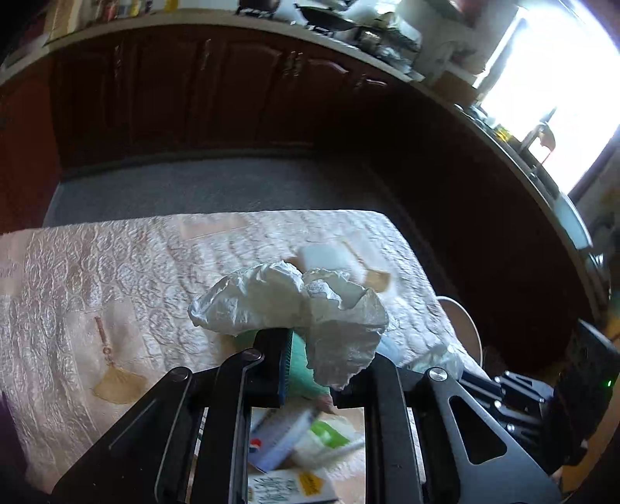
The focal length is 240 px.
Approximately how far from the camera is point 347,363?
7.9 cm

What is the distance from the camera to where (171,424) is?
0.047 m

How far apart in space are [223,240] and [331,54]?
1.152 meters

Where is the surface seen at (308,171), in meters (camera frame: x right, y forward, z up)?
(0.008, 1.418, 0.502)

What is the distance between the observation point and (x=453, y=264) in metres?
1.217

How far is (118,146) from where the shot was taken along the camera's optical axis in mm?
798

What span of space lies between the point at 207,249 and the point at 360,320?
0.263 m

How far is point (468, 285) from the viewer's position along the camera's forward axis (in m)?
1.137

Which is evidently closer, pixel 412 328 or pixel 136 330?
pixel 136 330

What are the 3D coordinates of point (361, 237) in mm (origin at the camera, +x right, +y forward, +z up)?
(95, 412, 28)

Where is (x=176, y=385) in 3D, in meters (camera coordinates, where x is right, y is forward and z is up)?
(-0.043, 0.062, -0.044)

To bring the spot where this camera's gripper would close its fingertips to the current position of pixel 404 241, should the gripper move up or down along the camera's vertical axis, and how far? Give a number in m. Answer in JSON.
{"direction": "up", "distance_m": 0.060}

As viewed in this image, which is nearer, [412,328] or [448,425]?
[448,425]

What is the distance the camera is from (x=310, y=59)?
882 millimetres

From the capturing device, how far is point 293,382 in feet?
0.625

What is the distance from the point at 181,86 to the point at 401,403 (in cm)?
118.1

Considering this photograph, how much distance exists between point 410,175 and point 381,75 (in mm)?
666

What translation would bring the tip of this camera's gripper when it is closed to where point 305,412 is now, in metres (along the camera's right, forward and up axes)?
(-0.001, 0.059, -0.114)

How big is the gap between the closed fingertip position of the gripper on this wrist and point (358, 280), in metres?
0.236

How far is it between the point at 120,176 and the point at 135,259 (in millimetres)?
1021

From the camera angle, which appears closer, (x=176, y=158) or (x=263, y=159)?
(x=176, y=158)

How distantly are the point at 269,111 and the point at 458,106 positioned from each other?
45.89 inches

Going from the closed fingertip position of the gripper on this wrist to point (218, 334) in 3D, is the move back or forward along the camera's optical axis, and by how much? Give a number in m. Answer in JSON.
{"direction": "forward", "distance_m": 0.112}

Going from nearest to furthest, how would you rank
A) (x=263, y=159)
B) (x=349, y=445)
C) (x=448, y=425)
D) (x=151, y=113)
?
(x=448, y=425) < (x=349, y=445) < (x=151, y=113) < (x=263, y=159)

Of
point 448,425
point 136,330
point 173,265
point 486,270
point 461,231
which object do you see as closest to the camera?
point 448,425

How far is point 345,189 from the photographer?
144.7 cm

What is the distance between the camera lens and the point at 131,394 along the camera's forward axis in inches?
6.45
